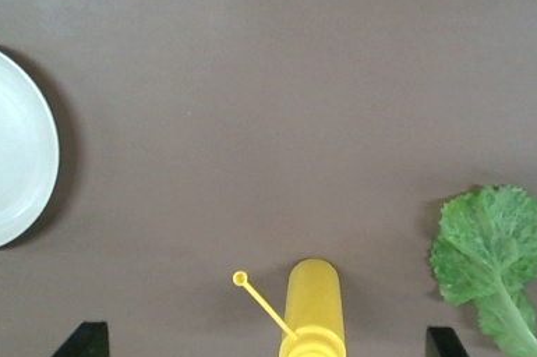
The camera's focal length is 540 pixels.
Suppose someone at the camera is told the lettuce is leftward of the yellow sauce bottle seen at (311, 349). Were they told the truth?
no
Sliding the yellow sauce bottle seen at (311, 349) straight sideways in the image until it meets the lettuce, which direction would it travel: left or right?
right
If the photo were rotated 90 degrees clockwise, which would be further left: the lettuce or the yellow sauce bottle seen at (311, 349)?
the yellow sauce bottle
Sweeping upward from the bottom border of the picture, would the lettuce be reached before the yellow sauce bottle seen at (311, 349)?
no
